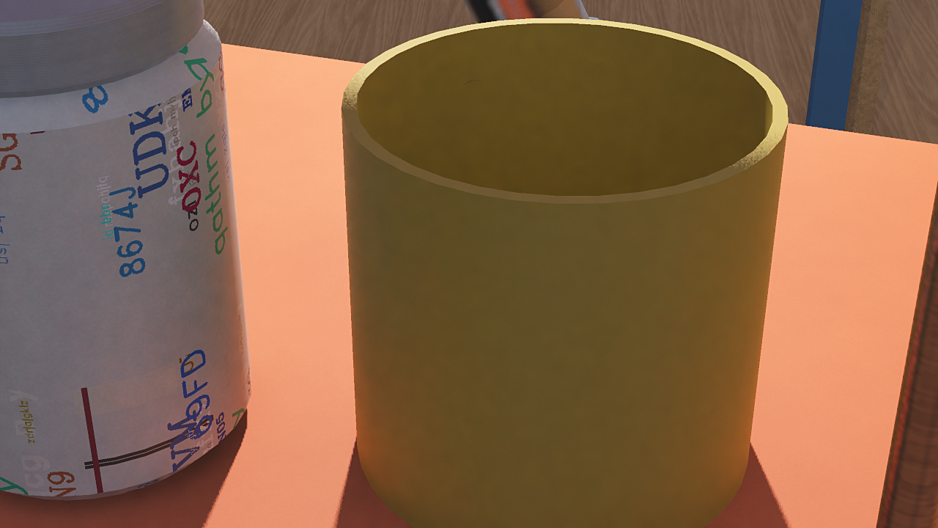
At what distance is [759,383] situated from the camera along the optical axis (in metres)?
0.370

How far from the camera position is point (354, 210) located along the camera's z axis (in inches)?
11.96

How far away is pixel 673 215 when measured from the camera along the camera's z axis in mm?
275

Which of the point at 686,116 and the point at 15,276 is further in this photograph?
the point at 686,116

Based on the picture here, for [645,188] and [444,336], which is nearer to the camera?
[444,336]

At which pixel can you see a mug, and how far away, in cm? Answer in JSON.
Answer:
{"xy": [558, 296], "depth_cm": 27.9}

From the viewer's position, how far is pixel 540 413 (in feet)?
0.962

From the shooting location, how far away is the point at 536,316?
11.10 inches

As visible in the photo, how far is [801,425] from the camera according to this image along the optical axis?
35.5 centimetres

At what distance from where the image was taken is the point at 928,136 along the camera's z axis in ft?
10.903

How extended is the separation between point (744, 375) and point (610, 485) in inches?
1.47

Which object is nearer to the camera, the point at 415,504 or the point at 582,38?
the point at 415,504

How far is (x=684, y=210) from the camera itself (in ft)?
0.903

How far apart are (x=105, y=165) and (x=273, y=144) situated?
19.9 centimetres

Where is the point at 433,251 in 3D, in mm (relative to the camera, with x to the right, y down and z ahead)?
(-7, -2, 284)

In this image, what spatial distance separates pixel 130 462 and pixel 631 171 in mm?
134

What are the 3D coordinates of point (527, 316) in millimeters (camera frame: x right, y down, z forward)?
(11, 10, 282)

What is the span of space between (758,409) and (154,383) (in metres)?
0.143
